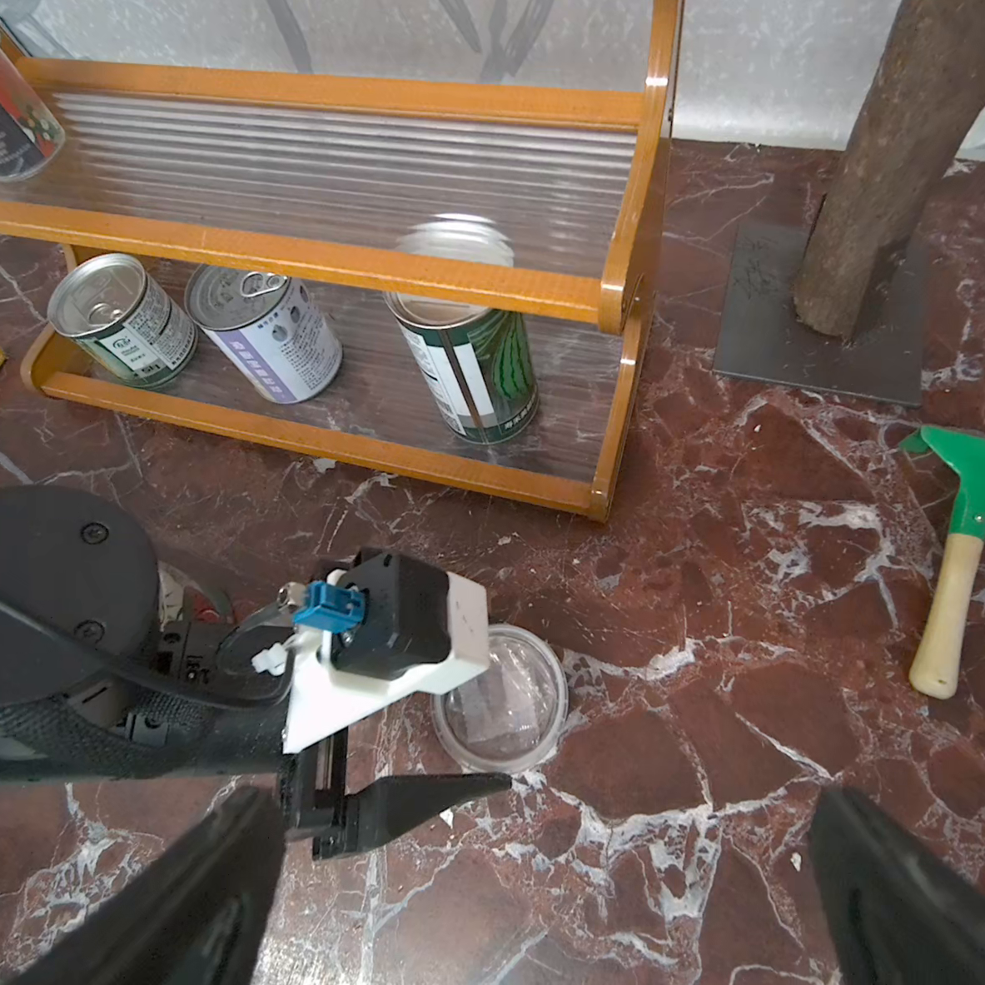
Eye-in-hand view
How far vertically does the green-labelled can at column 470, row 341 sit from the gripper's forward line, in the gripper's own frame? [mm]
up: 17 mm
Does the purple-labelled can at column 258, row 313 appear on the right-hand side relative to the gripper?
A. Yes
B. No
B. No
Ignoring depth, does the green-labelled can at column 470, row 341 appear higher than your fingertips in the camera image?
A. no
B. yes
B. yes
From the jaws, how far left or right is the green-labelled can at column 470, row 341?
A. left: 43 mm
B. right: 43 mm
A. left: 43 mm
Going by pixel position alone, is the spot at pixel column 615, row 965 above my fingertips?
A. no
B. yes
A. no
